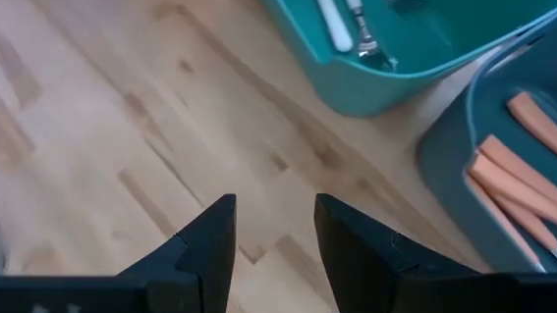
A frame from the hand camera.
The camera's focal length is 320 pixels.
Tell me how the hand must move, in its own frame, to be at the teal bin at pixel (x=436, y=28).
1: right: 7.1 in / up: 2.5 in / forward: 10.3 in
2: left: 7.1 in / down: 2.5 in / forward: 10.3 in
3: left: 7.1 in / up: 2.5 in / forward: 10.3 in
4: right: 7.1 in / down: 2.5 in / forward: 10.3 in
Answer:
1: right: 7.1 in / up: 2.5 in / forward: 10.3 in
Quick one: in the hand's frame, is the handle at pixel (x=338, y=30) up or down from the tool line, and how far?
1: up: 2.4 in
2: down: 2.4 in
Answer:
1: up: 2.4 in
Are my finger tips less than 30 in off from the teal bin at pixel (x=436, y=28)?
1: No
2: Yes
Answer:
2: Yes
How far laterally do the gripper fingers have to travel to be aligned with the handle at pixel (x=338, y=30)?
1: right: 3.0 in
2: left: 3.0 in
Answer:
1: right: 3.0 in
